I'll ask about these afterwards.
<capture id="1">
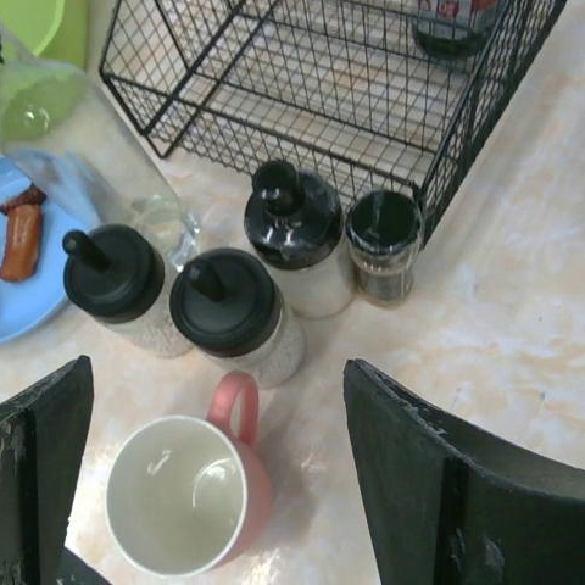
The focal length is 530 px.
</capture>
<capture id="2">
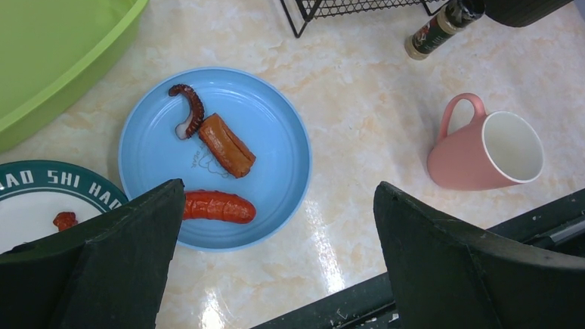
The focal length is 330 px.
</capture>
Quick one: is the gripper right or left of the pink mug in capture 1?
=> right
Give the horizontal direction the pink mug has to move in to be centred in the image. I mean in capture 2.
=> left
